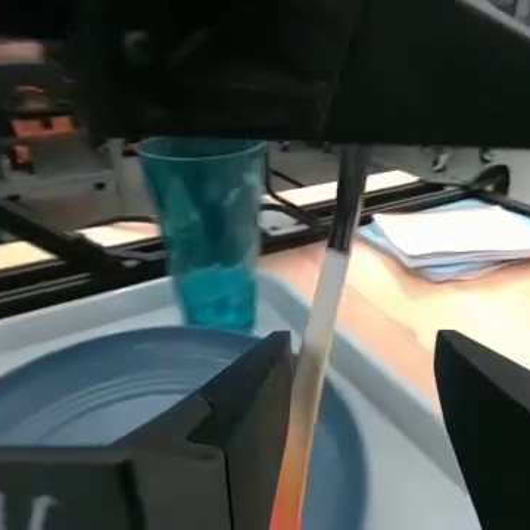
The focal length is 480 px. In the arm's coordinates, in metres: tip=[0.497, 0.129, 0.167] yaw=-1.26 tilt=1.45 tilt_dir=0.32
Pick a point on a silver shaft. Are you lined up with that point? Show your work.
Silver shaft: pixel (343, 209)
Spot straight below the gripper: below the picture
Offset right in the picture: about -0.003 m
Offset up in the picture: about 0.007 m
Picture right, in the arm's axes = (cos(yaw), sin(yaw)) = (cos(-1.26), sin(-1.26)) = (0.306, -0.952)
Picture up, in the arm's axes = (-sin(yaw), cos(yaw)) = (0.952, 0.306)
Move = offset right * picture right + offset up * picture up = -0.003 * (0.306, -0.952) + 0.007 * (0.952, 0.306) = (0.006, 0.005) m
New position = tip + move = (0.497, 0.129) + (0.006, 0.005) = (0.503, 0.134) m
Length of the move = sqrt(0.006^2 + 0.005^2) = 0.008 m
Lined up (within 0.02 m)? 0.008 < 0.02, so yes
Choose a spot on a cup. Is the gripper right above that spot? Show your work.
Cup: pixel (205, 220)
Spot straight below the gripper: below the picture
Offset right in the picture: about -0.091 m
Offset up in the picture: about 0.224 m
Picture right, in the arm's axes = (cos(yaw), sin(yaw)) = (cos(-1.26), sin(-1.26)) = (0.306, -0.952)
Picture up, in the arm's axes = (-sin(yaw), cos(yaw)) = (0.952, 0.306)
Move = offset right * picture right + offset up * picture up = -0.091 * (0.306, -0.952) + 0.224 * (0.952, 0.306) = (0.185, 0.155) m
New position = tip + move = (0.497, 0.129) + (0.185, 0.155) = (0.682, 0.284) m
Length of the move = sqrt(0.185^2 + 0.155^2) = 0.241 m
Lined up (within 0.02 m)? 0.241 >= 0.02, so no
